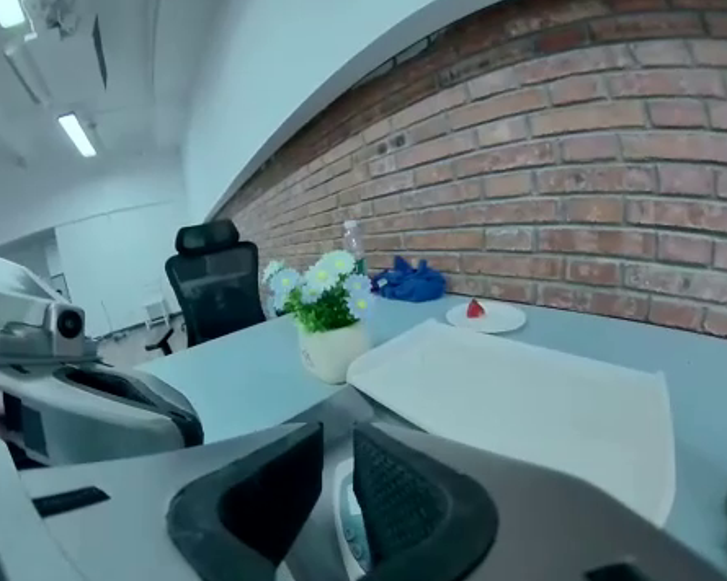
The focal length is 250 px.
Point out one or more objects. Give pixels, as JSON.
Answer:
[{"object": "remote control", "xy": [345, 526]}]

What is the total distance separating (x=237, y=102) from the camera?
1.138 meters

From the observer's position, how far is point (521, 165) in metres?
0.462

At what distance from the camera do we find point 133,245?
3.198m

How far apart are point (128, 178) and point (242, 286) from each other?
14.068ft

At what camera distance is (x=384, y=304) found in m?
0.663

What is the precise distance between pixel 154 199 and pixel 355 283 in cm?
501.2

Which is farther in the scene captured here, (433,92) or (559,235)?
(433,92)

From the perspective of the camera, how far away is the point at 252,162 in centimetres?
121.3

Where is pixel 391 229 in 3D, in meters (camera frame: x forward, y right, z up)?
(0.784, 0.090, 0.197)

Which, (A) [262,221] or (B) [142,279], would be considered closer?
(A) [262,221]

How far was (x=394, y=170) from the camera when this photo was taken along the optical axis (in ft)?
2.343

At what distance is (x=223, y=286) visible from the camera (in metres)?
1.232

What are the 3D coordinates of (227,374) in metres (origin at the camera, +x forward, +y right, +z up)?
(0.374, -0.234, -0.146)

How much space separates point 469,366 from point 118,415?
0.788 feet

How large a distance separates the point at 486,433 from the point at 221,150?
2.126 metres

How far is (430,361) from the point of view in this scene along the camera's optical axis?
0.228 m

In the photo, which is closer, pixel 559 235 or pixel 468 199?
pixel 559 235
